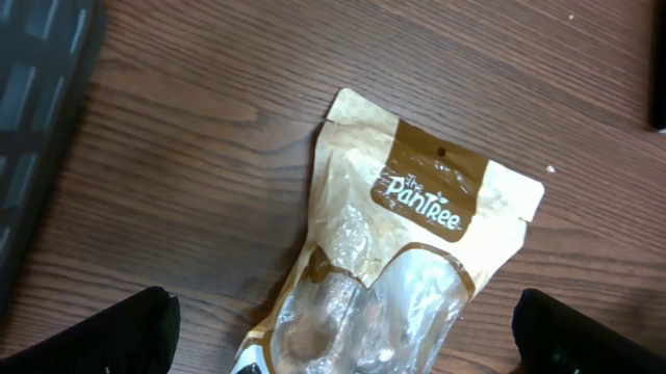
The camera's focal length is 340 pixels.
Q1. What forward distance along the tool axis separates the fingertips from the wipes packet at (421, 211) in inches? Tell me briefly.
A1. About 4.6 inches.

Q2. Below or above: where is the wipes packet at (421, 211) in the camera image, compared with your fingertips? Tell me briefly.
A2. In the camera image, the wipes packet at (421, 211) is above the fingertips.

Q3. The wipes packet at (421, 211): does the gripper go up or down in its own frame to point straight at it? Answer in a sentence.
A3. It's down.

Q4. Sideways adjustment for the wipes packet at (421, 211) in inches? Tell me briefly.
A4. Estimate: 2.2 inches to the right.

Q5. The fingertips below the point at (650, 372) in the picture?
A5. No.

